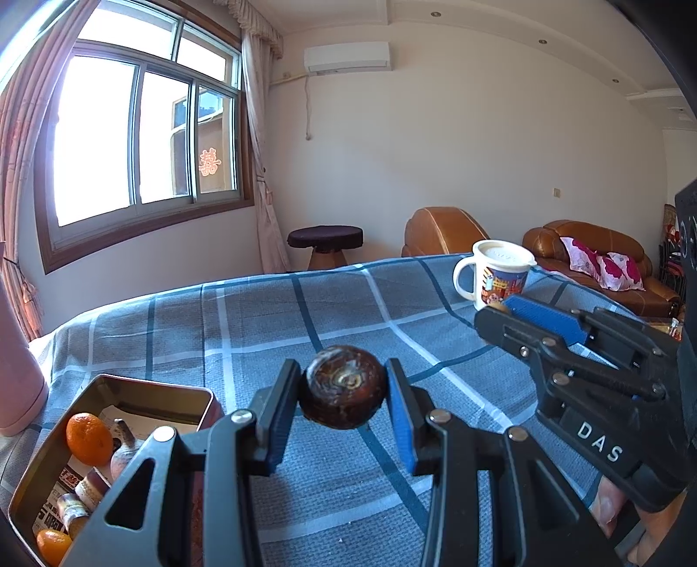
Not the length, the width: how wide is the dark brown round fruit? Tell me briefly. -> roughly 36 millimetres
What is the Euclidean distance between the open metal tin at x=144, y=388 and the dark brown round fruit at x=343, y=399? Answer in a sentence. -> It's about 193 millimetres.
